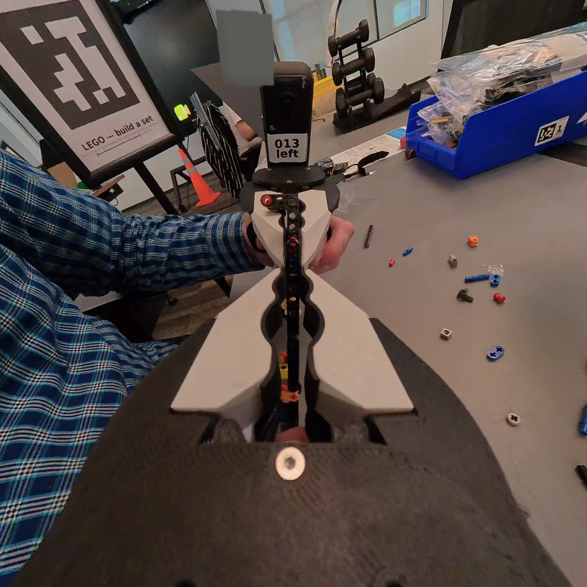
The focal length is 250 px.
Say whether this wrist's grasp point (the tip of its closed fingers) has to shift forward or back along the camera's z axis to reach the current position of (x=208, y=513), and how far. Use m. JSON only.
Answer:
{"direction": "back", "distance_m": 0.110}

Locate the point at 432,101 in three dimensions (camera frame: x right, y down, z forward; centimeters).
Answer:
(29.6, -40.7, 52.3)

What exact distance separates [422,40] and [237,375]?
18.744ft

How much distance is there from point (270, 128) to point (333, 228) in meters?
0.110

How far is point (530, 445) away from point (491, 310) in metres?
0.126

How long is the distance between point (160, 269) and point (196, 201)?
3903 millimetres

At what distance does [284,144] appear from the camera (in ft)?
0.798

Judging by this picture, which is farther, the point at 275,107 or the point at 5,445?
the point at 275,107

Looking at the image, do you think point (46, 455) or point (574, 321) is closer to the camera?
point (46, 455)

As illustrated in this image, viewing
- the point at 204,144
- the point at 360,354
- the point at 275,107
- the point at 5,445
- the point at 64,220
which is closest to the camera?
the point at 360,354

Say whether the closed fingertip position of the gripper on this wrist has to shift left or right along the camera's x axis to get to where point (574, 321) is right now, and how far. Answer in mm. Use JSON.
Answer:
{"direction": "right", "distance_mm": 251}

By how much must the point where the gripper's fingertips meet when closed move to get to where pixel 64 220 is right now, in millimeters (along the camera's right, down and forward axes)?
(-269, -71, 136)

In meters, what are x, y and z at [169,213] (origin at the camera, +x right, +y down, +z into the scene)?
(-0.322, -0.209, 0.641)

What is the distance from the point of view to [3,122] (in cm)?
334.3

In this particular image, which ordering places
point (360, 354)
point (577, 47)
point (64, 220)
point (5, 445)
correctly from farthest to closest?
point (577, 47) > point (64, 220) > point (5, 445) > point (360, 354)

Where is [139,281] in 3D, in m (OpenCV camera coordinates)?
(-0.233, -0.019, 0.373)

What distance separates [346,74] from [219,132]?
4.320 ft

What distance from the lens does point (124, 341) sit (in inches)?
12.08

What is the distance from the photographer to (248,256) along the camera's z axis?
1.060 ft

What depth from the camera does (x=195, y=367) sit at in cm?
7.4

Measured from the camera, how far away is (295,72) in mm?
196

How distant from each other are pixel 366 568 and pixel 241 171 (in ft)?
7.340

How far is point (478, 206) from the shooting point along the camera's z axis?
37.6cm

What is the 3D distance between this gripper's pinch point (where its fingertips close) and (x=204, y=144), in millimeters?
2193

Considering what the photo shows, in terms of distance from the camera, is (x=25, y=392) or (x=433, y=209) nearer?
(x=25, y=392)

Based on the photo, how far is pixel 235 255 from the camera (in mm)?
327

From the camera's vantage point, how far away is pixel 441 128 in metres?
0.478
